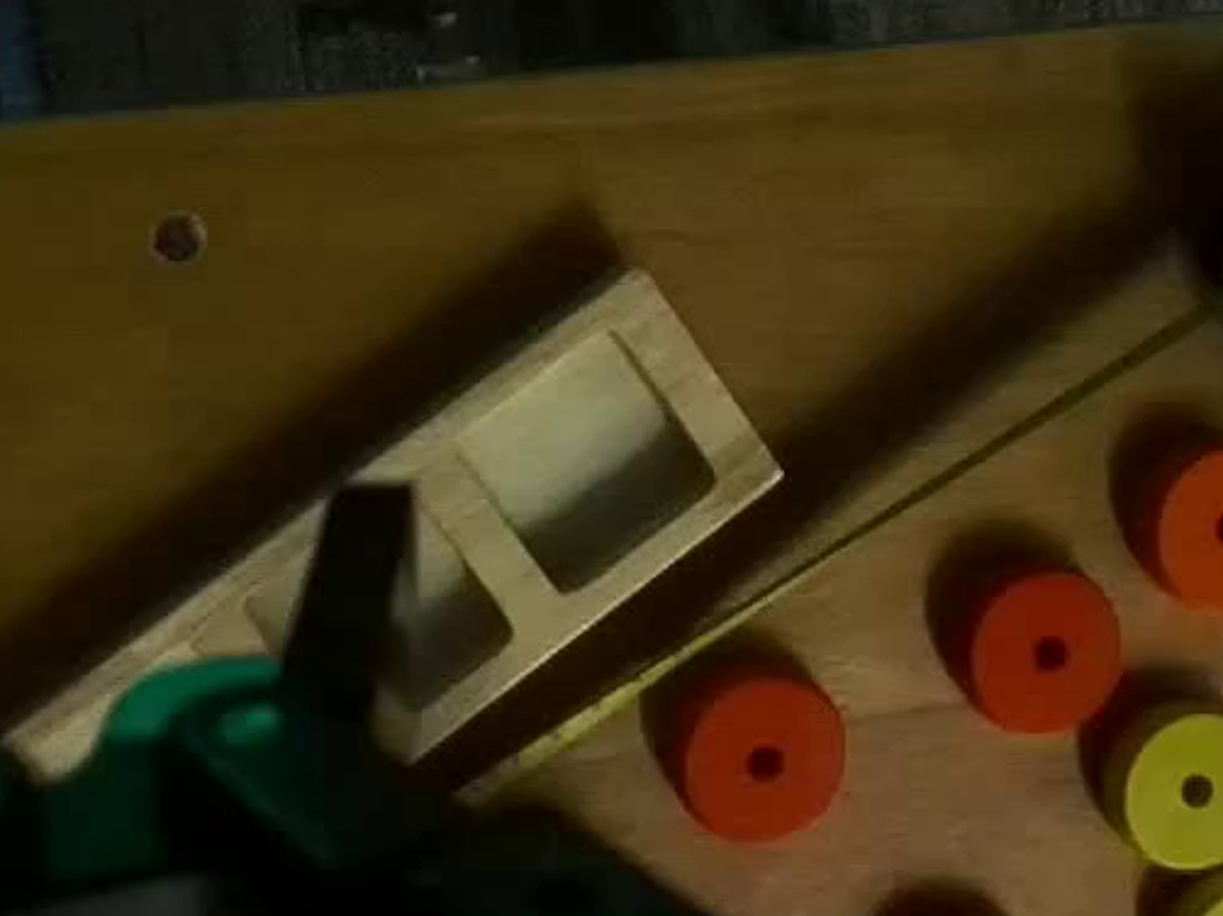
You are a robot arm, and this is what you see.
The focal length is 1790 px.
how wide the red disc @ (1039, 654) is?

Approx. 0.037 meters.

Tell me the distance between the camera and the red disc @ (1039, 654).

Approx. 0.386 meters.

